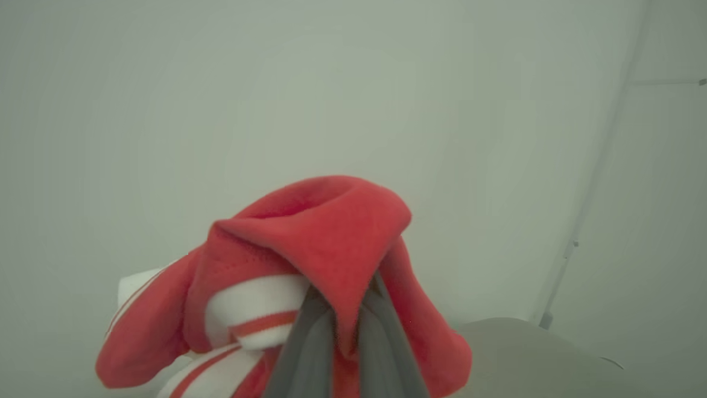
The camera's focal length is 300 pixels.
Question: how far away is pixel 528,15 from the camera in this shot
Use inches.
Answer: Approximately 25.7 inches.

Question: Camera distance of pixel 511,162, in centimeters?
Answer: Approximately 74.8 centimeters.

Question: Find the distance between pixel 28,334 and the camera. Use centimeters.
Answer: Approximately 37.3 centimeters.

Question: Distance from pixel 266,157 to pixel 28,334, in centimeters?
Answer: Approximately 43.3 centimeters.

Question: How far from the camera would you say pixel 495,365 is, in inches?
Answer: Approximately 18.5 inches.

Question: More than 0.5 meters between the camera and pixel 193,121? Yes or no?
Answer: No.

